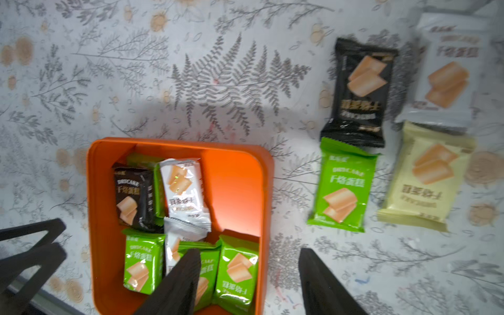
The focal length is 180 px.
If a wiper moved leftward across the whole photo, which would it pass later, the green cookie packet at pixel (347, 168) or the white packet at pixel (454, 36)?
Answer:
the green cookie packet
Gripper's trailing side when heading for the black packet at pixel (352, 126), camera view: left or right?
Answer:
left
If the green cookie packet at pixel (347, 168) were nudged slightly to the right from the camera's view, would the green cookie packet at pixel (347, 168) and the white packet at pixel (454, 36) end up further apart or closer together?
Answer:
closer together
In a top-to-bottom list of what's in the photo, would the green cookie packet at pixel (347, 168) be placed ahead of the white packet at pixel (454, 36)?
Answer:
no
